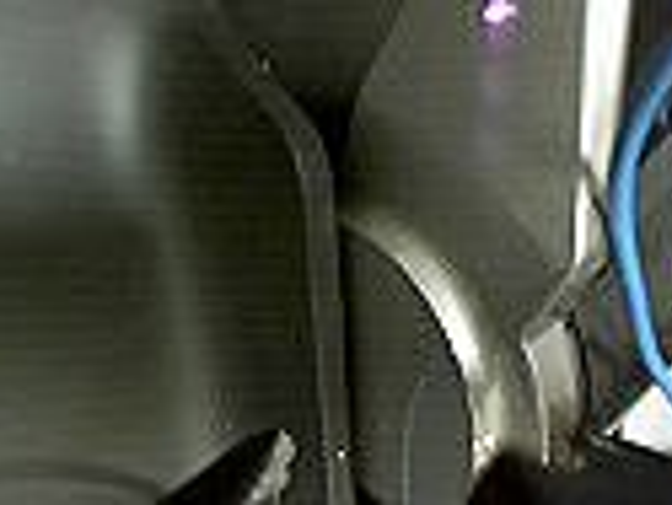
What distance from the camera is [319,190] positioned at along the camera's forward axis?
0.431 ft

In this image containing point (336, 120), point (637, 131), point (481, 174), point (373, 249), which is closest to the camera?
point (637, 131)

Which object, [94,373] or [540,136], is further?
[94,373]

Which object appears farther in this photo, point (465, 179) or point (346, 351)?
point (346, 351)

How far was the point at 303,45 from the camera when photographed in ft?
0.667

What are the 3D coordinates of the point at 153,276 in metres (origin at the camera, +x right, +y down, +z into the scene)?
(-0.056, 0.007, 0.148)

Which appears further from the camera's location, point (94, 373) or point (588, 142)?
point (94, 373)

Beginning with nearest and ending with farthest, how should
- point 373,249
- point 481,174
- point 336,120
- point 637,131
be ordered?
1. point 637,131
2. point 481,174
3. point 373,249
4. point 336,120

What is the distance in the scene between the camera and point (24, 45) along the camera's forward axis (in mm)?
126

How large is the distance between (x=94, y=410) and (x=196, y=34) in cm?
11.5

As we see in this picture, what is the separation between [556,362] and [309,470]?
0.090m

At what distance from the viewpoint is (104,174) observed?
0.139 metres

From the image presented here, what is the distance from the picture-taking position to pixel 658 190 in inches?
3.83

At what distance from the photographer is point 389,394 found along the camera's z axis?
14.5 centimetres

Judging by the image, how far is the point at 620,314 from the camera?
12.8 centimetres

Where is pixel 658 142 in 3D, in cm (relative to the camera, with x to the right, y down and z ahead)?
(6.3, -2.2, 9.4)

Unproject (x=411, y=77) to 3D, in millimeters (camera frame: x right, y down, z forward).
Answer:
(19, -43, 120)

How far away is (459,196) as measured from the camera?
11.7 centimetres

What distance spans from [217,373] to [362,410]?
50 mm

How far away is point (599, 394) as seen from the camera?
131 millimetres

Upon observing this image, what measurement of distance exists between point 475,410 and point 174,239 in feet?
0.326

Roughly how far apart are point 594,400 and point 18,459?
0.159m

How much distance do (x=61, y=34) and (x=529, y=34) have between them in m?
0.118
